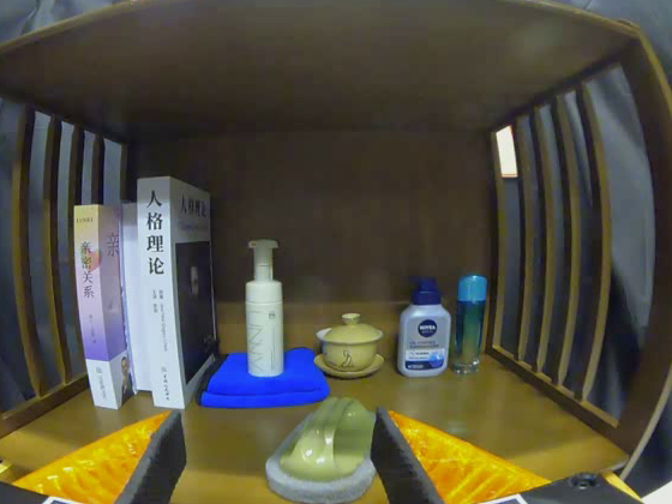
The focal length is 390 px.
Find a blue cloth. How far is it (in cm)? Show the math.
Pixel: (234, 389)
Edges: (207, 383), (323, 374)
Size in pixels = sqrt((323 - 207)^2 + (383 - 374)^2) = 116 px
Real size: about 12.5 cm
Distance = focal length * real size / size in pixels = 390 * 12.5 / 116 = 42.0 cm
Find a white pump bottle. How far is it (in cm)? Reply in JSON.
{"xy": [261, 291], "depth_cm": 44.6}
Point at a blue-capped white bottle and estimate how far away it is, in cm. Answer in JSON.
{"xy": [426, 317], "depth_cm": 43.9}
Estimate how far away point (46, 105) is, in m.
0.33
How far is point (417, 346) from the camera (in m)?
0.44
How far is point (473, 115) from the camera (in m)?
0.43
